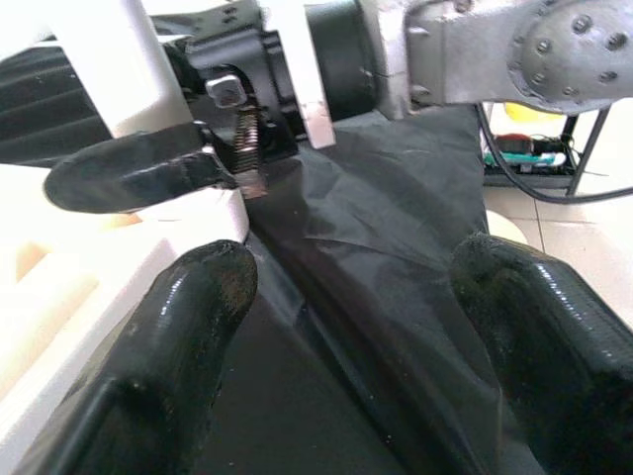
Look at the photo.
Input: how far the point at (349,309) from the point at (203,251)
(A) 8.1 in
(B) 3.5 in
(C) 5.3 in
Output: (C) 5.3 in
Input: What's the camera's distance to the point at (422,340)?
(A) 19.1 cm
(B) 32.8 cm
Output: (A) 19.1 cm
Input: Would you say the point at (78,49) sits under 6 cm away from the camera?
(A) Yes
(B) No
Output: (B) No
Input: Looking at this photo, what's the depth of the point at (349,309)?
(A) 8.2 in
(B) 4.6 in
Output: (A) 8.2 in
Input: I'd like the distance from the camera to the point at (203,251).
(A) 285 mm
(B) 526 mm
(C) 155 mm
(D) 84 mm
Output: (D) 84 mm
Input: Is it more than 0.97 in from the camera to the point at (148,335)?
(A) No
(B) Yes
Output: (B) Yes
